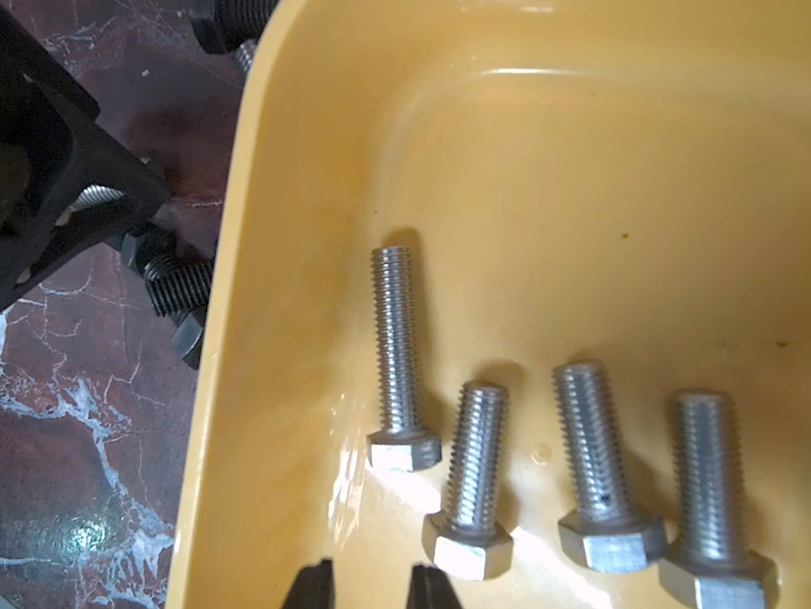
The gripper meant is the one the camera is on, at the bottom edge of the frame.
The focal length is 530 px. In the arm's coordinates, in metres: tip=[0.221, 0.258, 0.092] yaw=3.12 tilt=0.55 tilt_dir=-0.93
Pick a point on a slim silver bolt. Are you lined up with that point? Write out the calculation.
Slim silver bolt: pixel (403, 447)
Spot straight below the gripper: (450, 459)
Offset right in the image ≈ -0.013 m
Offset up in the image ≈ 0.004 m
Image right, in the arm's axes = (cos(yaw), sin(yaw)) = (cos(3.12), sin(3.12)) = (-1.000, 0.022)
Image up, in the arm's axes = (-sin(yaw), cos(yaw)) = (-0.022, -1.000)
Move = offset right × image right + offset up × image up = -0.013 × (-1.000, 0.022) + 0.004 × (-0.022, -1.000) = (0.013, -0.004) m
Goal = tip + move = (0.221, 0.258) + (0.013, -0.004) = (0.234, 0.254) m
Distance to move = √(0.013² + (-0.004)²) = 0.014 m
Lined up (within 0.02 m)? 0.014 < 0.02, so yes
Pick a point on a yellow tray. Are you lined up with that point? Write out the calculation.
Yellow tray: pixel (728, 113)
Spot straight below the gripper: (450, 459)
Offset right in the image ≈ 0.071 m
Offset up in the image ≈ 0.093 m
Image right, in the arm's axes = (cos(yaw), sin(yaw)) = (cos(3.12), sin(3.12)) = (-1.000, 0.022)
Image up, in the arm's axes = (-sin(yaw), cos(yaw)) = (-0.022, -1.000)
Move = offset right × image right + offset up × image up = 0.071 × (-1.000, 0.022) + 0.093 × (-0.022, -1.000) = (-0.073, -0.091) m
Goal = tip + move = (0.221, 0.258) + (-0.073, -0.091) = (0.148, 0.167) m
Distance to move = √((-0.073)² + (-0.091)²) = 0.117 m
Lined up (within 0.02 m)? 0.117 ≥ 0.02, so no
